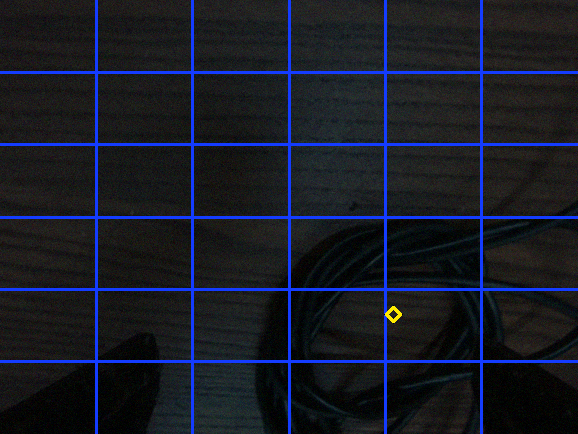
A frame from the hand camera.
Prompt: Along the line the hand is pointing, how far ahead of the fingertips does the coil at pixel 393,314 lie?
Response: about 6.5 centimetres

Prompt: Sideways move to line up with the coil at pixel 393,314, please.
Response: right: 3.2 centimetres

